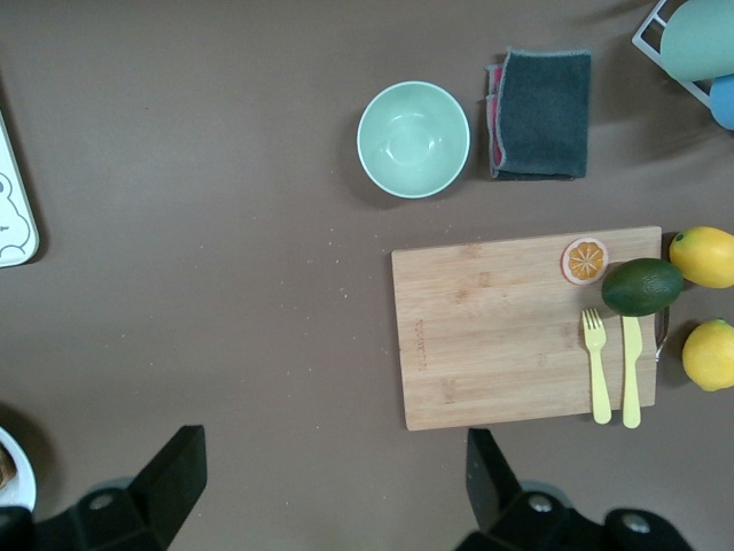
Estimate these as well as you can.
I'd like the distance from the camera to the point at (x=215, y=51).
about 19.6 inches
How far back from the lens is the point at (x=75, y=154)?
about 20.4 inches
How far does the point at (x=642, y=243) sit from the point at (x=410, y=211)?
about 11.2 inches
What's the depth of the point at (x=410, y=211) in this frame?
about 21.1 inches
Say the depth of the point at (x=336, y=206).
about 21.0 inches
